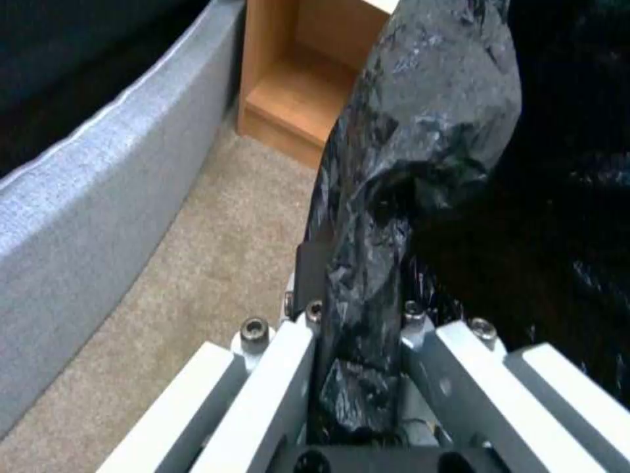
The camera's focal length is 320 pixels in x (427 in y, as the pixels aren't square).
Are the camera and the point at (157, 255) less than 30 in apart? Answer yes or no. yes
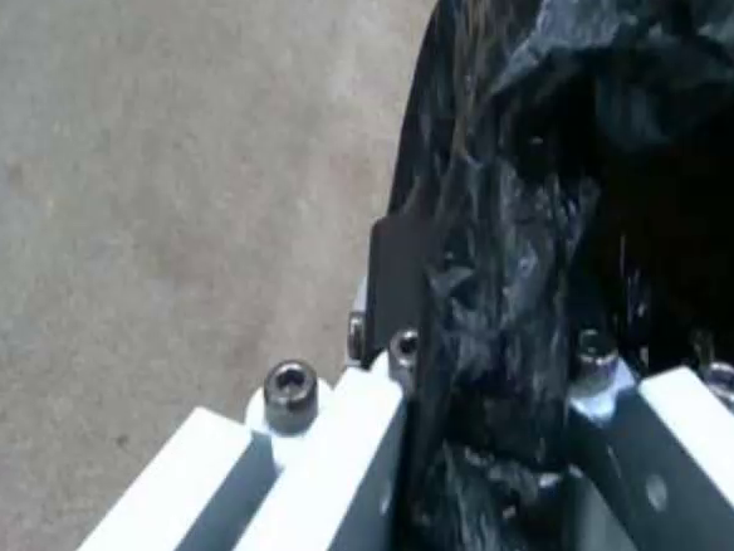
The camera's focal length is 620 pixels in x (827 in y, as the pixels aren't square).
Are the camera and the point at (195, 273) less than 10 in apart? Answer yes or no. no
